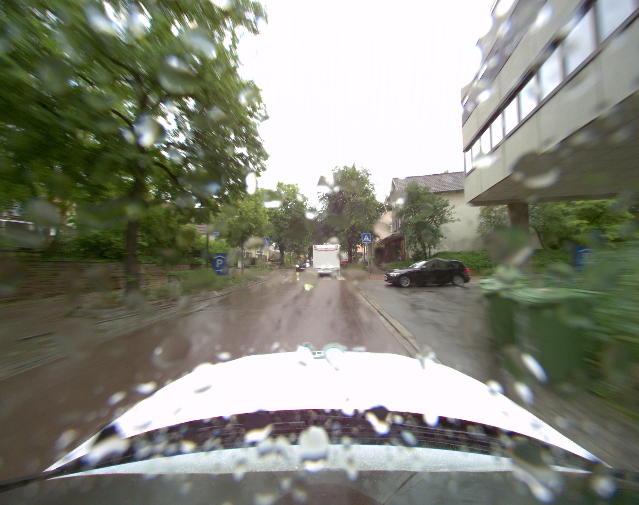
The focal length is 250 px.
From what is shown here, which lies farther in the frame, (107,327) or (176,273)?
(176,273)

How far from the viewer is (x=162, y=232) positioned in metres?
16.1

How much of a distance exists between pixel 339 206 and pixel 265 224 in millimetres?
10753

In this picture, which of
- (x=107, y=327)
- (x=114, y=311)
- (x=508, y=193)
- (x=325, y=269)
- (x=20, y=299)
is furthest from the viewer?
(x=325, y=269)

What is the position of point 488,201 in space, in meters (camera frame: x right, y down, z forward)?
(10.93, -3.24, 16.40)

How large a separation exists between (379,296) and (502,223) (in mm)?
18235

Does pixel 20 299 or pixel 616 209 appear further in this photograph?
pixel 616 209

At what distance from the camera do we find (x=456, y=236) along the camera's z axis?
25503 millimetres

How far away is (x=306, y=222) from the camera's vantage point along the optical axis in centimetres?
3676

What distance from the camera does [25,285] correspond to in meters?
8.78

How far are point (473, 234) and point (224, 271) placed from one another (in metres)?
23.7

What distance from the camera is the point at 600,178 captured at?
12.7 m

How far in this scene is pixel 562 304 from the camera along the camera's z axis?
2783 mm

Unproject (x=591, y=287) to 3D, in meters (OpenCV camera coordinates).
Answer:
(2.97, 0.38, 2.75)

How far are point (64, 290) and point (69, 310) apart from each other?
4292 millimetres

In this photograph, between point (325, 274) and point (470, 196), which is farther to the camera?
point (325, 274)

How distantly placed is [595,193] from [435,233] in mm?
9244

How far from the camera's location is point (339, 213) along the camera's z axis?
27.8 metres

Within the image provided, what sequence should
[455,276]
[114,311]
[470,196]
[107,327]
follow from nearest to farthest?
[107,327], [114,311], [455,276], [470,196]

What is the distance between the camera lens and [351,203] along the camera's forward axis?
28672mm

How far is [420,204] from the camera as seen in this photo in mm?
21572

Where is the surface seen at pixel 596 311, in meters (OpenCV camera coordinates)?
(3.26, 0.69, 2.97)

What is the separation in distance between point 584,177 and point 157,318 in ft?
62.8
